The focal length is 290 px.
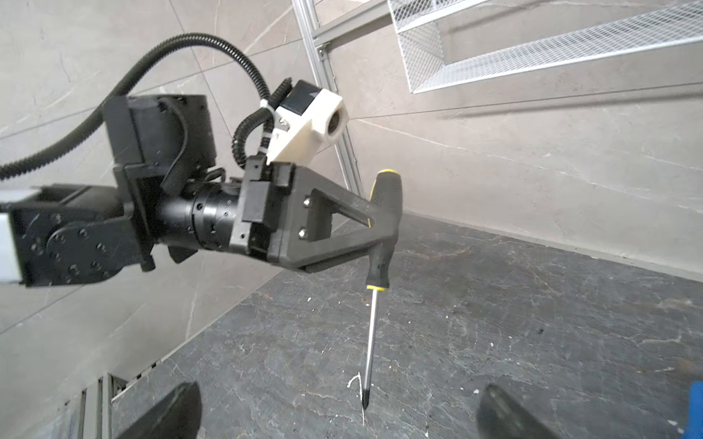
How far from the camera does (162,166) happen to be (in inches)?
7.72

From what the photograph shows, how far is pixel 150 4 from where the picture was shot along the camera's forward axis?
51.7 centimetres

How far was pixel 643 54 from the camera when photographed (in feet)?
1.191

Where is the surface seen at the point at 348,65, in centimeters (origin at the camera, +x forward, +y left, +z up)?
(71.5, 1.0, 34.8)

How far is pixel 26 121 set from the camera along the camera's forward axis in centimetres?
43.2

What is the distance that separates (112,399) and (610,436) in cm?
71.8

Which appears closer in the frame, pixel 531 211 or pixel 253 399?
pixel 253 399

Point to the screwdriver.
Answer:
(373, 321)

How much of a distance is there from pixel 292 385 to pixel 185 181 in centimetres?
33.6

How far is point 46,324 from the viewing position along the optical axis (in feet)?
1.566

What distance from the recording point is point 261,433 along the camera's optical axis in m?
0.374

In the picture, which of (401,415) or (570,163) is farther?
(570,163)

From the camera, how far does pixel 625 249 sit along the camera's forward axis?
1.488ft

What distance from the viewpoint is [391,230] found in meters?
0.199

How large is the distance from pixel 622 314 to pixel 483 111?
0.345 m

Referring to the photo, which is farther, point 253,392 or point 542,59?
point 253,392

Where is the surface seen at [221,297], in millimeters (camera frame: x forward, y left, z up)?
(682, 315, -178)

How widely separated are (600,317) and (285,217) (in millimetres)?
425
